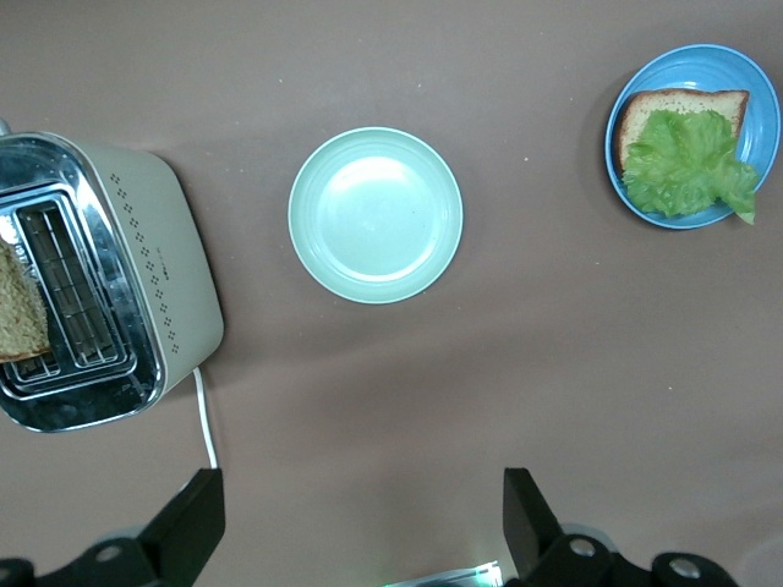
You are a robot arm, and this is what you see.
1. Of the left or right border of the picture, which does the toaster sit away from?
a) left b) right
b) right
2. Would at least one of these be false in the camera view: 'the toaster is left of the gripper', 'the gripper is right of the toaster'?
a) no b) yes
a) no
